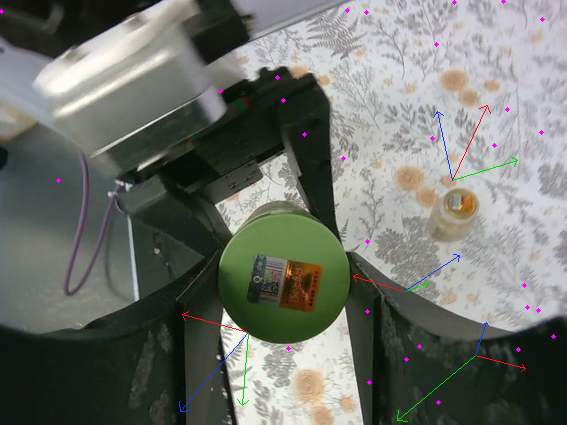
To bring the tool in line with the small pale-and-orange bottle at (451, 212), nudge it right.
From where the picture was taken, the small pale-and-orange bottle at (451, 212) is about 39.4 centimeters away.
